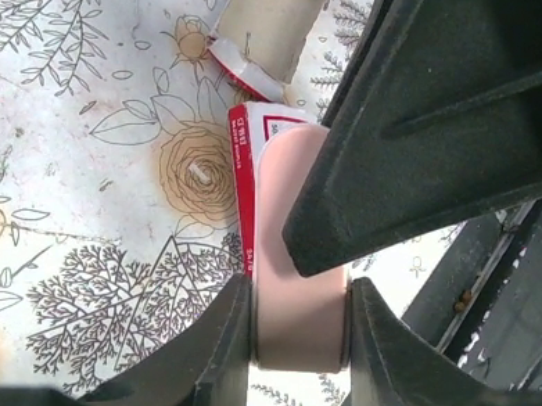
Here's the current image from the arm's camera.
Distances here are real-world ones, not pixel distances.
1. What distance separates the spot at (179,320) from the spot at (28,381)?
~5.1 centimetres
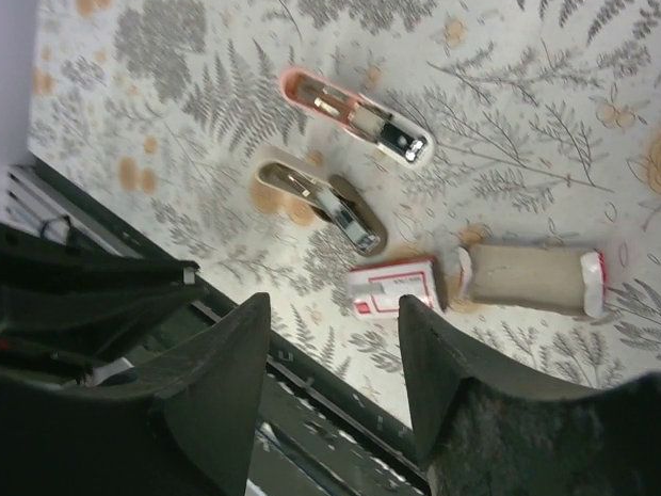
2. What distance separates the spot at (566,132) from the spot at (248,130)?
~25.1 centimetres
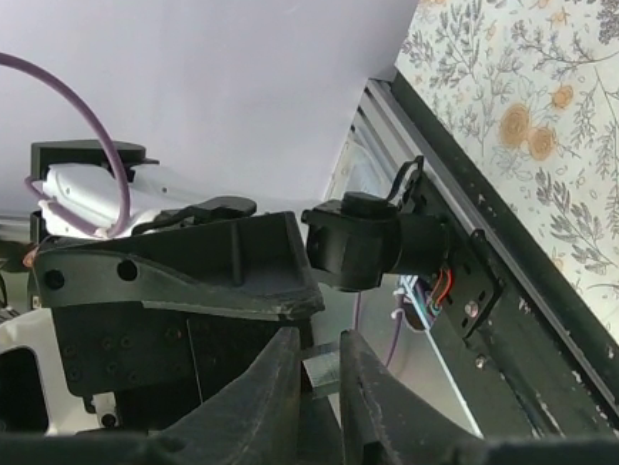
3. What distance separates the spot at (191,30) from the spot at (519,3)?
~38.3 centimetres
